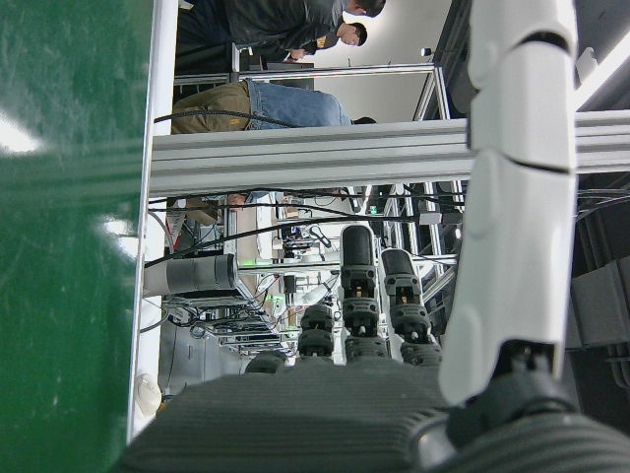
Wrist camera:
Q1. Can you see whether the point at (96, 402) or the point at (548, 198) is farther from the camera? Reply in plain English.
A1. Probably the point at (96, 402).

Q2. Which has more distance from the camera: the point at (533, 29) or the point at (83, 110)? Reply in plain English.
A2. That's the point at (83, 110).

Q3. the depth at the point at (158, 142)? A rough figure will do. Reply in plain English.
A3. Estimated at 19 in.

